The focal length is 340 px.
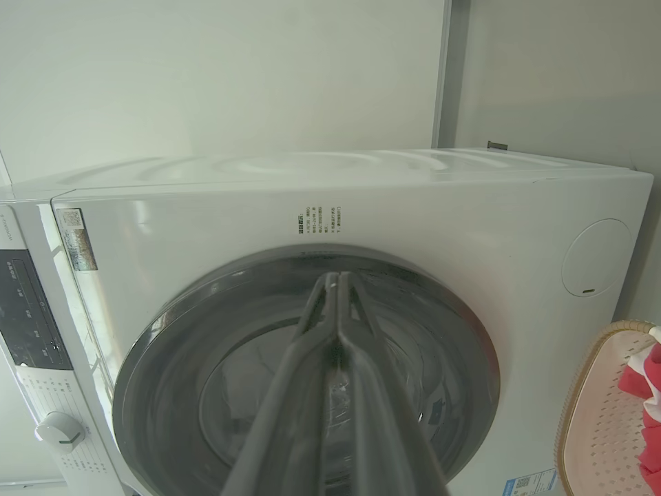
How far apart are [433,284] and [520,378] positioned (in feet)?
0.816

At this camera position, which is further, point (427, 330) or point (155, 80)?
point (155, 80)

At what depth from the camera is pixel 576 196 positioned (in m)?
0.411

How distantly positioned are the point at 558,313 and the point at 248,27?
942 millimetres

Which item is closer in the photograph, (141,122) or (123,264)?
(123,264)

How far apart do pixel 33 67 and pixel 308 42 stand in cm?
68.5

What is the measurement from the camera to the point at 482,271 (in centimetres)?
42.3

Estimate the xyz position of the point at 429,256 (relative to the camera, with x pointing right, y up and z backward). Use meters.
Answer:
(0.122, -0.010, -0.410)

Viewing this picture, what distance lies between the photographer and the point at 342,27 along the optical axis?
91.2cm

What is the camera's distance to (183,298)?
37.4 cm

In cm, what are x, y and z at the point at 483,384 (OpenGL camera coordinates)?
(20.9, -18.6, -43.5)

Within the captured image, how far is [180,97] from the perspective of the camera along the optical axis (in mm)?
938

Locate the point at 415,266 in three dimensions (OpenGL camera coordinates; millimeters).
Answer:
(103, -23, -403)

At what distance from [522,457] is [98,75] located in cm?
127.1

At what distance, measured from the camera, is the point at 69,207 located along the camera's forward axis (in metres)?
0.365

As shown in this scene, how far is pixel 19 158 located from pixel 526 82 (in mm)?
1280

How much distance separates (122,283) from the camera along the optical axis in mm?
385

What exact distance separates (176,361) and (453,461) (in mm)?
416

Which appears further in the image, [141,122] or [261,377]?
[141,122]

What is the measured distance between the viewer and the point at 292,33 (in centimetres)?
90.6

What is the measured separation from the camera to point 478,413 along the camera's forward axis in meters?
0.449
